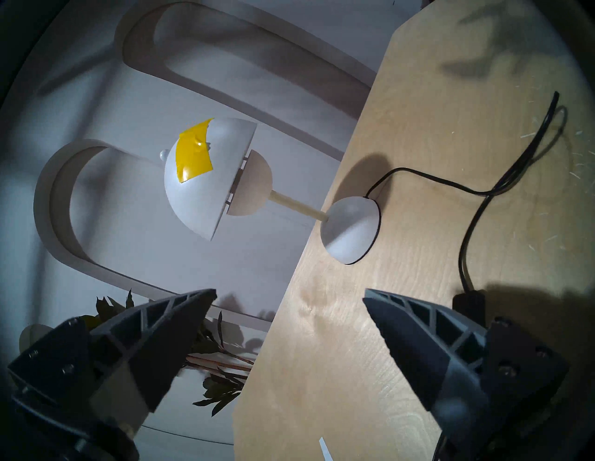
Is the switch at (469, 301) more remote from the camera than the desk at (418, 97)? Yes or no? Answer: no
